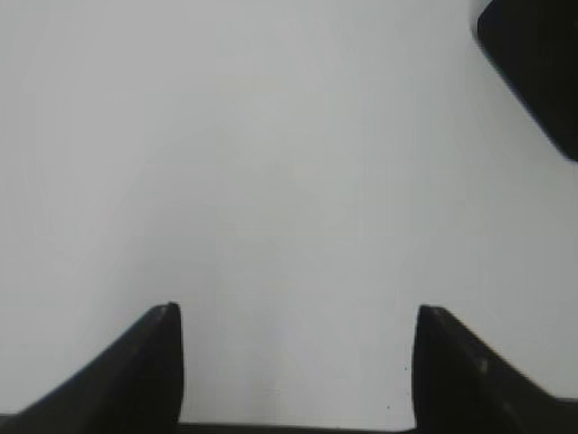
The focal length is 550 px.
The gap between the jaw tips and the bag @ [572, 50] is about 0.35 m.
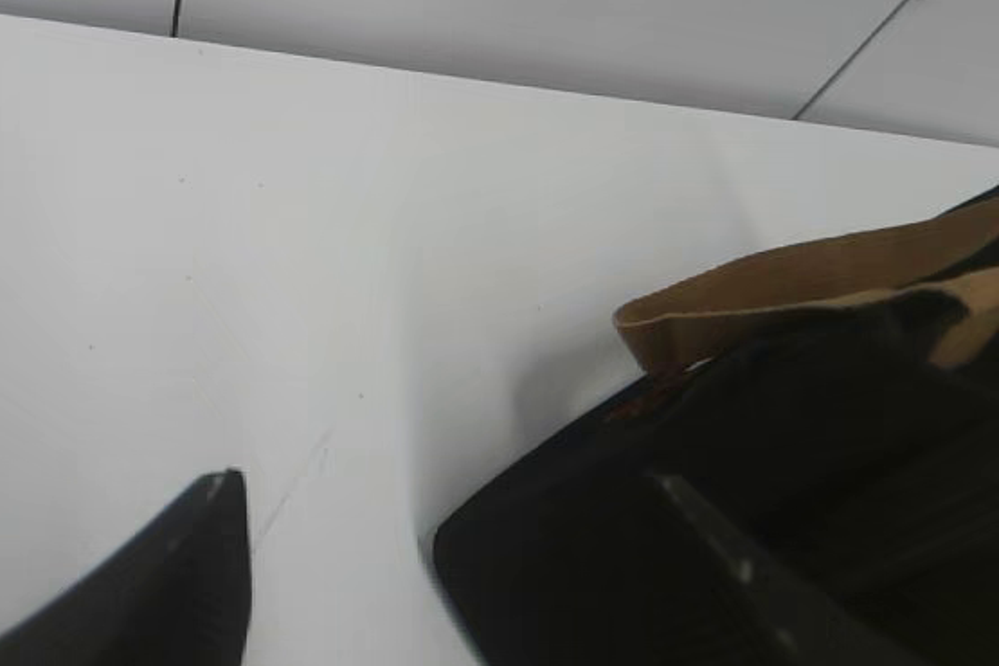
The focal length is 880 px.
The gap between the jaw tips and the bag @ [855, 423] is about 0.10 m.
